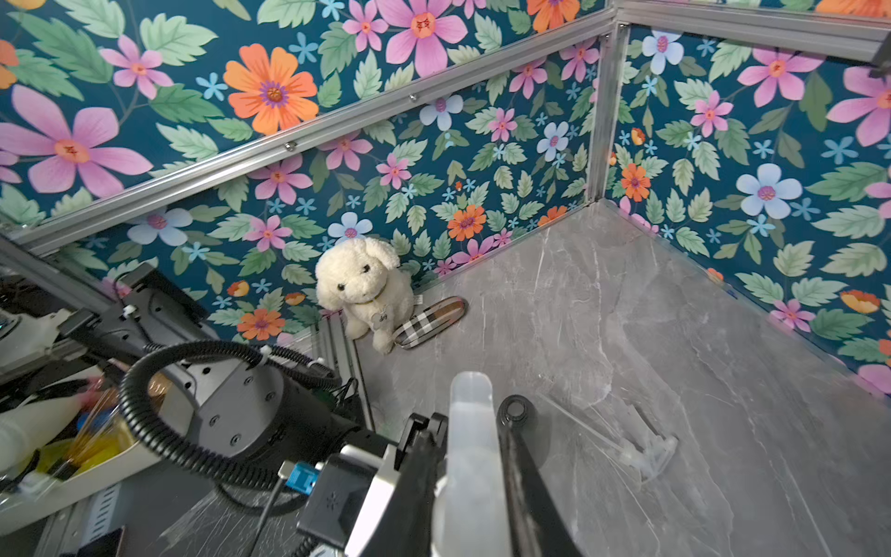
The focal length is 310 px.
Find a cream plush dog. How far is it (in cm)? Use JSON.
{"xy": [361, 289], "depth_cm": 56.1}
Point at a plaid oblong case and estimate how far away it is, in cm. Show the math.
Location: (428, 320)
Edge pixels: (395, 343), (465, 299)
Apparent span = √((465 - 395)² + (343 - 299)²) = 83 px
Real span ≈ 17.0 cm
Distance from the camera = focal length · real span / apparent span = 310 · 17.0 / 83 = 63.5 cm
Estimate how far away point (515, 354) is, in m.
0.607
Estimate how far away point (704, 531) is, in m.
0.402
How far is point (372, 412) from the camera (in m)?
0.586
